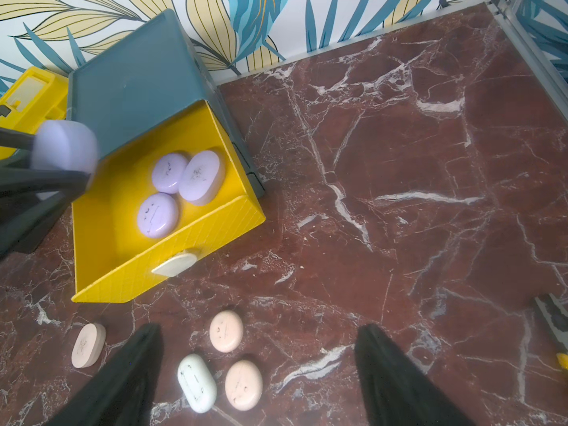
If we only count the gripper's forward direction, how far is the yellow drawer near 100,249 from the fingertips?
17 cm forward.

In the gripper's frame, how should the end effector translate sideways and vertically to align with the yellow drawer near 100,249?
Go 18 cm left and 11 cm down.

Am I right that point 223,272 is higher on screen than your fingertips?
Yes.

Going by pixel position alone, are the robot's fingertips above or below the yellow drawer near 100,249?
The robot's fingertips appear below the yellow drawer near 100,249 in the picture.

